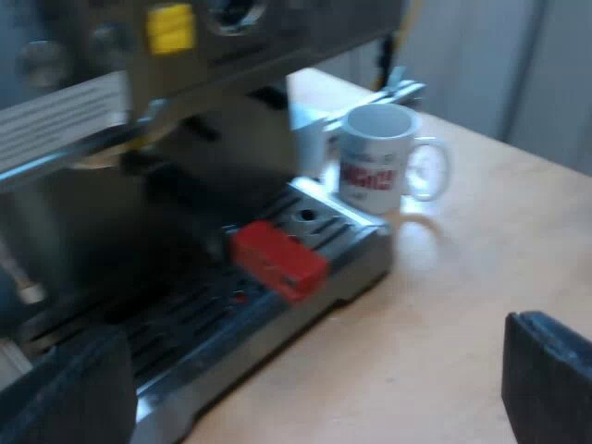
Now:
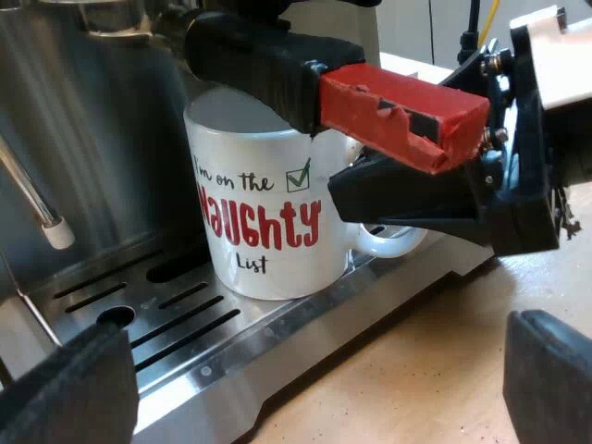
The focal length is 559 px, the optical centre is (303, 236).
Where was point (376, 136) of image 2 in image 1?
[264, 278]
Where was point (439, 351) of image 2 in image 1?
[325, 360]
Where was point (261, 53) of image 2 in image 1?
[193, 211]
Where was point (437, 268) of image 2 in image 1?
[324, 298]
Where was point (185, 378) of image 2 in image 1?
[140, 401]
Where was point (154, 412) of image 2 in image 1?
hidden
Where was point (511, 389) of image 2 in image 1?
on the gripper
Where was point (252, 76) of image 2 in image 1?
[187, 222]
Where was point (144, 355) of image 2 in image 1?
hidden
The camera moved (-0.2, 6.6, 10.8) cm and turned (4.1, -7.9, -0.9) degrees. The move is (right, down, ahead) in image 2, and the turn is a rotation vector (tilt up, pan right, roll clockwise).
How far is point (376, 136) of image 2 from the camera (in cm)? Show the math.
In image 1: (264, 278)
Lens distortion: small
With the camera's turn undone = (264, 278) rotated by (-4.1, 7.9, 0.9) degrees = (340, 319)
Shift in y = 319 - 136 = 183 px
Pixels from centre = 319 - 236 = 83 px
Depth = (focal length * move down - pixels from centre * move ahead) / shift = (559 * 6.6 - 83 * 10.8) / 183 = (3689.4 - 896.4) / 183 = 2793 / 183 = 15.3 cm
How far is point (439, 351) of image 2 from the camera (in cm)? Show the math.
In image 1: (325, 360)
Lens distortion: small
With the camera's turn undone = (325, 360) rotated by (-4.1, 7.9, 0.9) degrees = (402, 406)
Shift in y = 406 - 351 = 55 px
Pixels from centre = 406 - 236 = 170 px
Depth = (focal length * move down - pixels from centre * move ahead) / shift = (559 * 6.6 - 170 * 10.8) / 55 = (3689.4 - 1836) / 55 = 1853.4 / 55 = 33.7 cm
